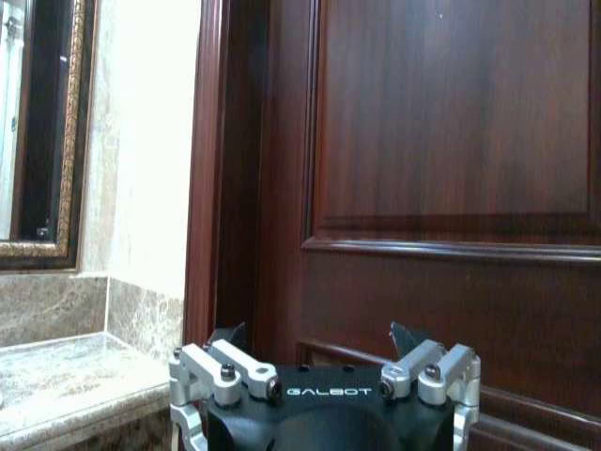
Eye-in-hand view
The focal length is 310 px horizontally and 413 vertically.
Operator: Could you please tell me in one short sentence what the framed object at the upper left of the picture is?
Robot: It is a mirror with a decorative frame.
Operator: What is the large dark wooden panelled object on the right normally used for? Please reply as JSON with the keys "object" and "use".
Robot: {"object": "door", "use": "opening or closing off an entrance"}
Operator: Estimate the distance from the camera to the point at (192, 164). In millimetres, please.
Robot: About 587 mm.
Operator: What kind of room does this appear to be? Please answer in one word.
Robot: Bathroom
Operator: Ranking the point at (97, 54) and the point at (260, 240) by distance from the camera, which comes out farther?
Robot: The point at (97, 54).
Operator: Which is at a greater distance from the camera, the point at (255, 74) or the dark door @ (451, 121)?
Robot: The point at (255, 74).
